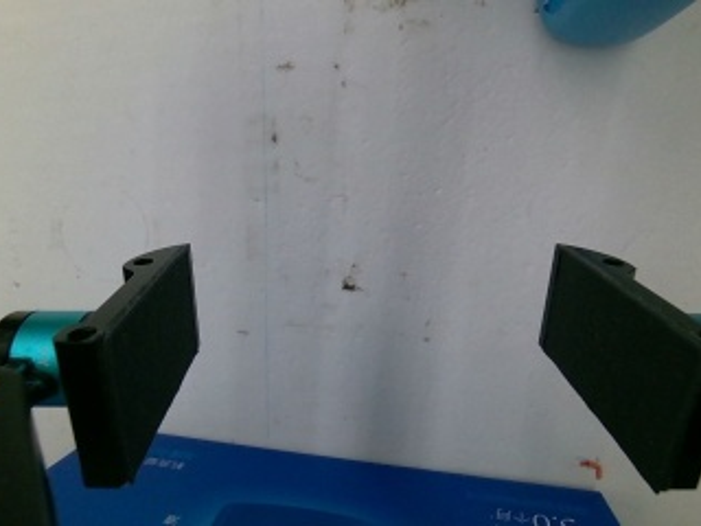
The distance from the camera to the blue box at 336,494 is 7.9 inches.
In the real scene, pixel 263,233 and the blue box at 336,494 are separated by 4.7 inches, point to point.
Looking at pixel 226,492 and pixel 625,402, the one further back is pixel 226,492.
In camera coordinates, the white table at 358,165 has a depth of 8.3 inches.
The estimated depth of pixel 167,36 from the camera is 8.5 inches.
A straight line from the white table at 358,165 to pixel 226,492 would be 6.0 inches long.
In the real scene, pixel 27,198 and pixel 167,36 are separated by 4.4 inches, point to point.
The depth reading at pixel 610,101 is 7.7 inches.
